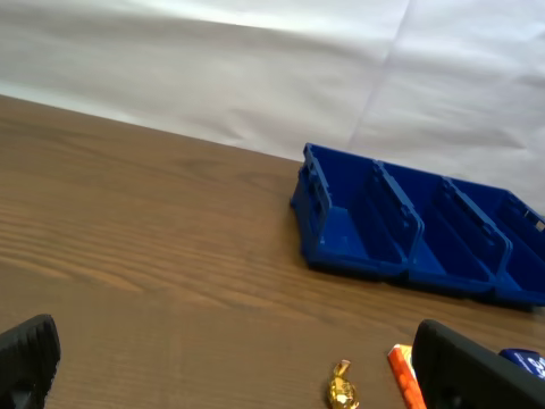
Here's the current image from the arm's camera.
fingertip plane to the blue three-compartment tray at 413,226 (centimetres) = 26.3
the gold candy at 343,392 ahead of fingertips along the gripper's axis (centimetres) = 11.2
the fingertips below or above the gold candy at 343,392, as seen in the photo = above
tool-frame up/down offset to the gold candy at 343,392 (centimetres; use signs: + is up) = -16.7
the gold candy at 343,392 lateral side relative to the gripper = right
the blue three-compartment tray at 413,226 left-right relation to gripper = right
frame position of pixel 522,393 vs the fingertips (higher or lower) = lower
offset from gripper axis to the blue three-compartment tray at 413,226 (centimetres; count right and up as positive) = (17.1, -11.1)
